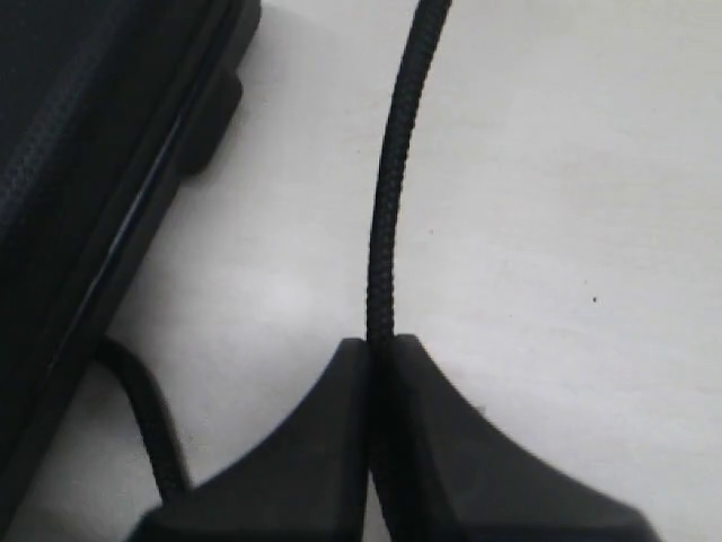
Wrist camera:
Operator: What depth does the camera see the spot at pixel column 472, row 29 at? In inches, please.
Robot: 6.9 inches.
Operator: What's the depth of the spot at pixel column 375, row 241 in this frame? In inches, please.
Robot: 4.9 inches.
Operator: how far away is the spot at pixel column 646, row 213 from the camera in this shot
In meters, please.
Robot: 0.163 meters.
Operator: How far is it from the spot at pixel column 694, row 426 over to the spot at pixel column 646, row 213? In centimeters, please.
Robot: 5.9 centimeters.
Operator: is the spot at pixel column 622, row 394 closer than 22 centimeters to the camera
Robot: Yes.
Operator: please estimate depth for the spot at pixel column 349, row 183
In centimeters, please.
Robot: 16.3 centimeters.
